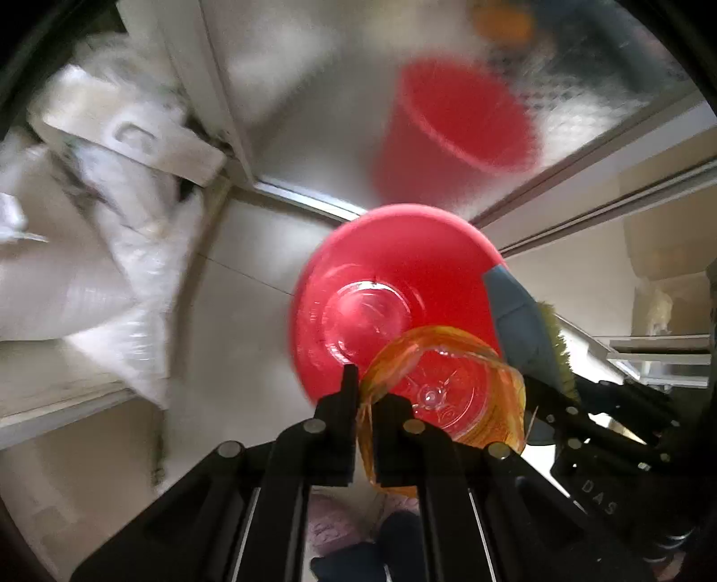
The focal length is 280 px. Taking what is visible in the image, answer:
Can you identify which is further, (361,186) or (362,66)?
(361,186)

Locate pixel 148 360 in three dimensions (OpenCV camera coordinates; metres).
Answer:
(-0.237, 0.067, 0.230)

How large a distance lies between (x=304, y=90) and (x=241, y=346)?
1.087 feet

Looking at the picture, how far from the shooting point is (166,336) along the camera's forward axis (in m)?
0.27

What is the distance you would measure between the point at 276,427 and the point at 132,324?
9.80 inches

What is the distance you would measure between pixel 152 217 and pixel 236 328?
199mm

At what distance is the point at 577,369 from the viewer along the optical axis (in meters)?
0.46

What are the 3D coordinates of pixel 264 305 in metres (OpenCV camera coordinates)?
(-0.140, 0.006, 0.376)

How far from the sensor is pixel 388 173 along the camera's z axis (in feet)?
0.84

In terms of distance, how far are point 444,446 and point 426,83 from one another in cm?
19.6

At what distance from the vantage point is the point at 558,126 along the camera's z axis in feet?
0.38

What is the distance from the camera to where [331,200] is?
353 millimetres

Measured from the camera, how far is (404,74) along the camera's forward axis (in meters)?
0.13

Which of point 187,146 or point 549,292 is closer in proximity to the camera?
point 187,146

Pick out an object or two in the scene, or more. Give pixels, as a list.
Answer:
- red bin [381, 291]

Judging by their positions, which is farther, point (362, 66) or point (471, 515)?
point (362, 66)

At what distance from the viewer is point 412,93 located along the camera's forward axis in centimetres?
14.7

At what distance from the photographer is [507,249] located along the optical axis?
0.30 m
